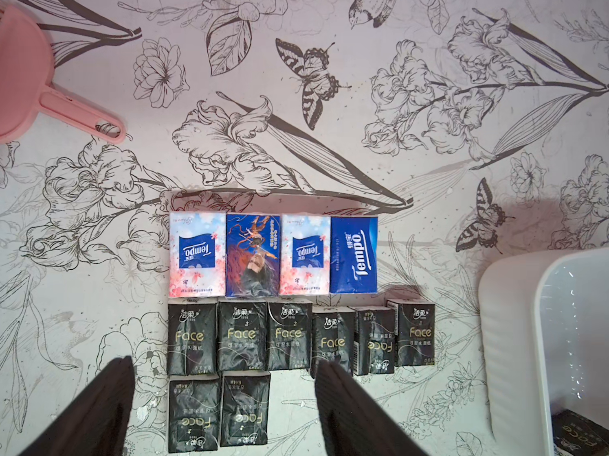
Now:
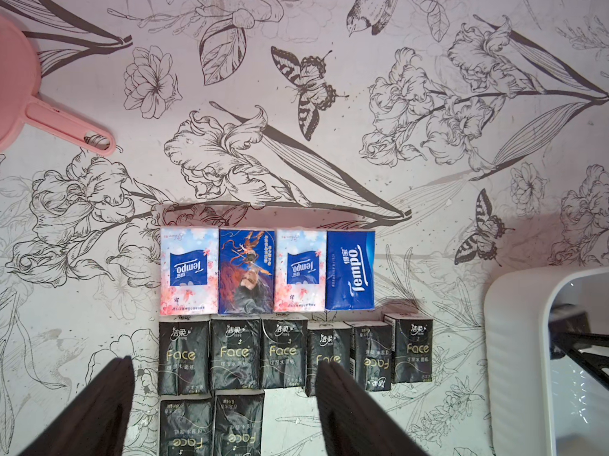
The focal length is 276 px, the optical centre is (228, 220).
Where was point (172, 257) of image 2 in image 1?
[181, 240]
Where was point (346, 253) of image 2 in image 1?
[350, 238]
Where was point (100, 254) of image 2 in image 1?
[110, 239]
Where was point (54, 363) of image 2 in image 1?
[66, 344]
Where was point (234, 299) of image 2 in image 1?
[241, 281]
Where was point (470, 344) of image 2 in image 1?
[472, 330]
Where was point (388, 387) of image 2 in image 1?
[391, 370]
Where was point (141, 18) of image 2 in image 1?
[150, 10]
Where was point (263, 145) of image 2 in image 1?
[268, 134]
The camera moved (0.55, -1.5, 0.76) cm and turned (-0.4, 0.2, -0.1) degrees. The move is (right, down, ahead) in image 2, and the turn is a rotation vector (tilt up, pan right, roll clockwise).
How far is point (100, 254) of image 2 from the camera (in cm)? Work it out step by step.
Match in image 1: (110, 239)
Lens distortion: small
Corrected for the turn = (110, 239) rotated by (0.4, -0.2, 0.1) degrees = (109, 237)
Parallax in y = 237 - 254 = -17 px
Pixels from centre = 237 - 220 = 17 px
Depth = (focal length · move down - pixels from centre · move ahead) / parallax = (276 · (-1.5) - 17 · 0.76) / (-17) = (-414 - 12.92) / (-17) = -426.92 / (-17) = 25.1 cm
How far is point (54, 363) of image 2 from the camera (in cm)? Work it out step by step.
Match in image 1: (66, 344)
Lens distortion: small, but non-square pixels can throw off triangulation
Depth by eye ≈ 25.2 cm
